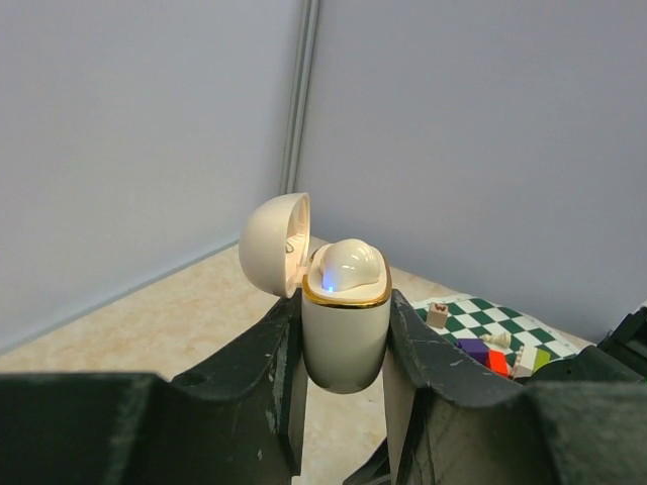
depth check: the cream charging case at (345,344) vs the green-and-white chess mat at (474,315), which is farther the green-and-white chess mat
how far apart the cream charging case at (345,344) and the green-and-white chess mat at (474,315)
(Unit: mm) 734 millimeters
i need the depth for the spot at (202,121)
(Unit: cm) 75.2 centimeters
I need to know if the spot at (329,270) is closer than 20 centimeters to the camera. yes
